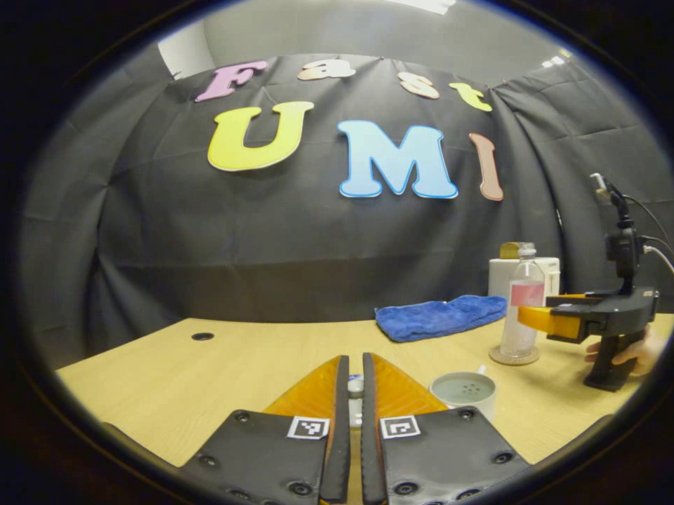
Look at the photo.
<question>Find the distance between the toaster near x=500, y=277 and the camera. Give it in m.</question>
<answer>0.556 meters</answer>
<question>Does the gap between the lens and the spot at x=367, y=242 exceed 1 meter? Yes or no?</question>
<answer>no</answer>
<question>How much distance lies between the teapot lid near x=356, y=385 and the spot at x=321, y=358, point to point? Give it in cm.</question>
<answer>30.6 centimeters</answer>
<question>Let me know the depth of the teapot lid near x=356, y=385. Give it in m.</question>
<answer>0.094 meters</answer>
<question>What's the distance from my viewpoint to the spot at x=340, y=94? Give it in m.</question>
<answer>0.620 meters</answer>
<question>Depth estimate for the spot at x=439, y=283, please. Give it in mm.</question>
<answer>625 millimeters</answer>
